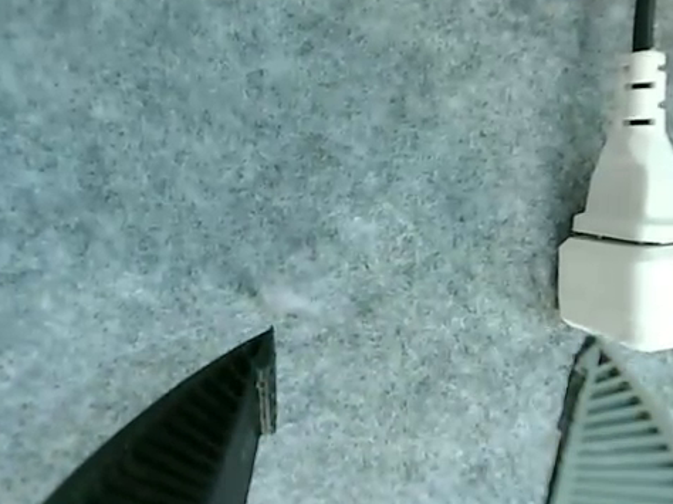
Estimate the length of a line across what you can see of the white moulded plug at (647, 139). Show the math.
True size ≈ 3.8 cm
Opposite edges: (631, 240), (662, 53)
Size in the image = √((662 − 631)² + (240 − 53)²) = 190 px
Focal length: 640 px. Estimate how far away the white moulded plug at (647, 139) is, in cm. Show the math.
Distance from the camera = focal length × true size / size in the image = 640 × 3.8 / 190 = 12.8 cm
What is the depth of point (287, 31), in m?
0.133
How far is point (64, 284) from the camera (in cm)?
12.8
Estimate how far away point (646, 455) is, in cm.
9.1
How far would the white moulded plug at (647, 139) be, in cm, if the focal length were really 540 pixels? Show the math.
Distance from the camera = focal length × true size / size in the image = 540 × 3.8 / 190 = 10.8 cm
